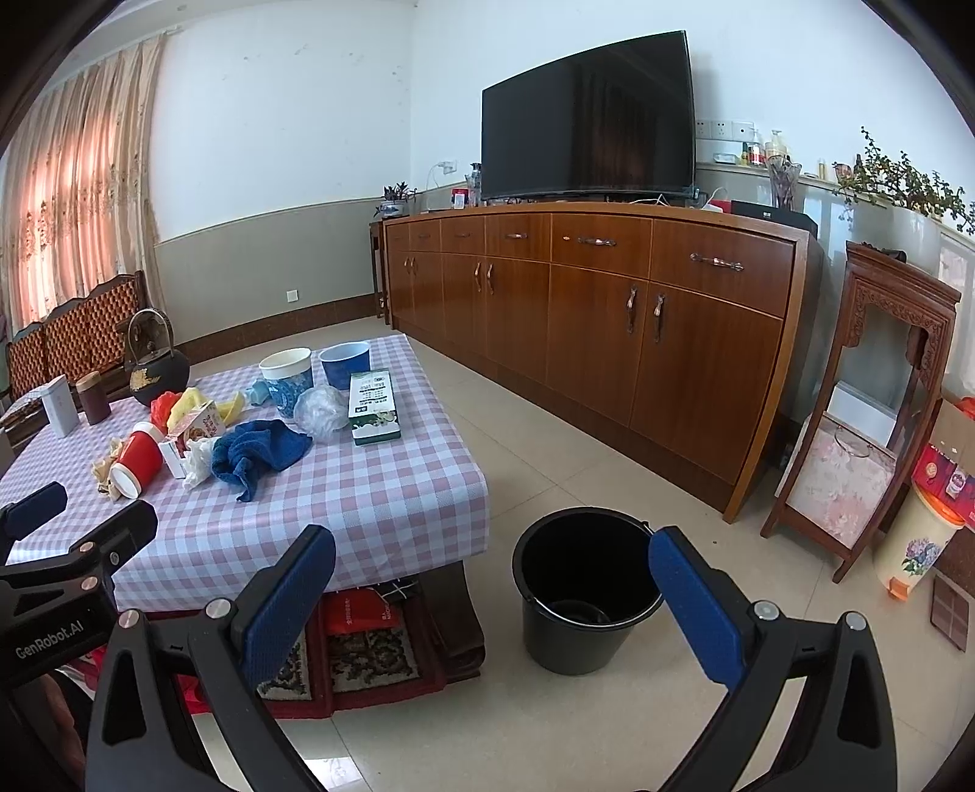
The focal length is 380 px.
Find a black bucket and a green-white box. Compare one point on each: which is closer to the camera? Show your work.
Black bucket: at (582, 601), depth ≈ 67.4 cm
Green-white box: at (373, 399), depth ≈ 41.6 cm
Compare the depths: 41.6 < 67.4
Closer: green-white box
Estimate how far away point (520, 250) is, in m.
1.253
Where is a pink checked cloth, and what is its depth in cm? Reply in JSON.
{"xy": [378, 488], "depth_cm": 33.4}
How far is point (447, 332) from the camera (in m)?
1.888
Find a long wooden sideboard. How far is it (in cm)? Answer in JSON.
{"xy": [609, 323], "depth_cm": 104.3}
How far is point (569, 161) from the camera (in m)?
1.226
